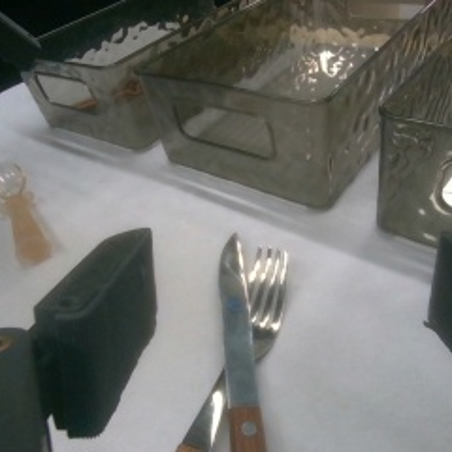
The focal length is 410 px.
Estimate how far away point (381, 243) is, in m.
0.238
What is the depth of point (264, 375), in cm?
19.0
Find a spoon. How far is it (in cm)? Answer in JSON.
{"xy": [8, 177], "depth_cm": 35.3}
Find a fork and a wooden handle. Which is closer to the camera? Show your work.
Fork: pixel (268, 272), depth ≈ 23.3 cm
Wooden handle: pixel (245, 426), depth ≈ 16.3 cm
Comparison: 16.3 < 23.3
Closer to the camera: wooden handle
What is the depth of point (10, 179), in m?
0.351
